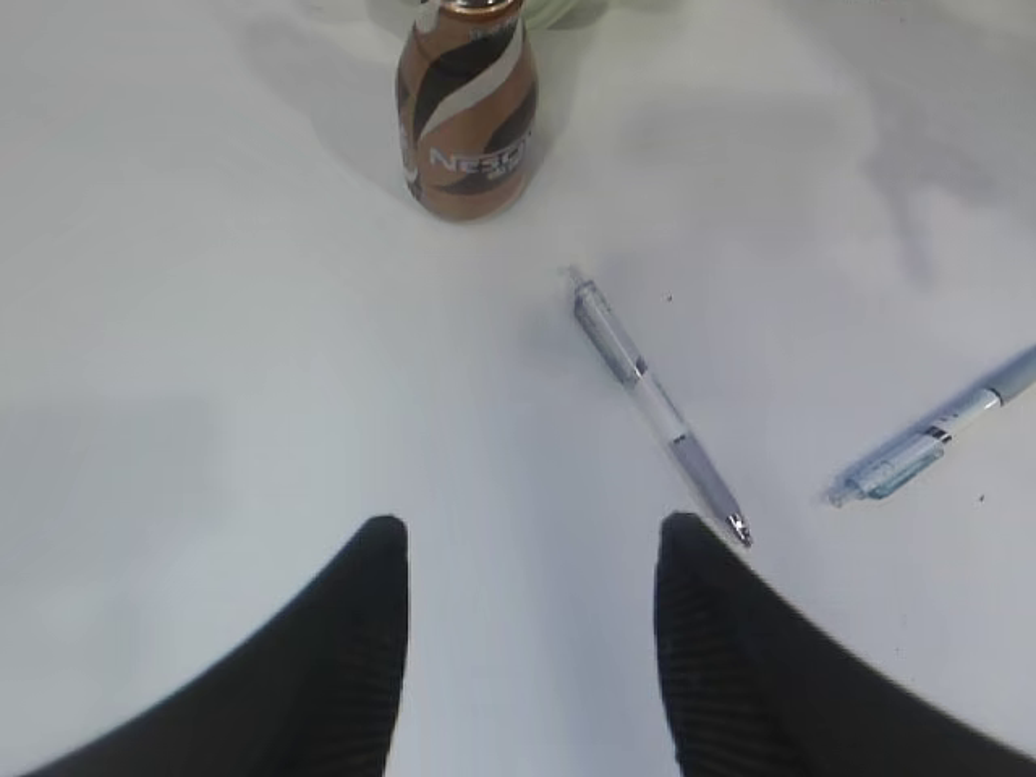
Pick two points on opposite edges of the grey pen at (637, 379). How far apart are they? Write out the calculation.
Physical size: about 14.7 cm
Endpoints: (568, 275), (748, 545)
Size in the image = sqrt((748 - 568)^2 + (545 - 275)^2) = 324 px
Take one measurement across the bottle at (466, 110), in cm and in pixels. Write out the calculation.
Physical size: about 5.3 cm
Endpoints: (399, 110), (534, 110)
Size in the image = 534 - 399 = 135 px
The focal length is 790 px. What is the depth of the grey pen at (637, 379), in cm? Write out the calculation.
Depth = focal length * physical size / size in the image = 790 * 14.7 / 324 = 35.8 cm
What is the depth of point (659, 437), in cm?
35.9
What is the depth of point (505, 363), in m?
0.36
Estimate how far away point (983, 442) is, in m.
0.37
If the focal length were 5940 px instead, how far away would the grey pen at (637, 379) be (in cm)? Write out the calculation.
Depth = focal length * physical size / size in the image = 5940 * 14.7 / 324 = 269.5 cm
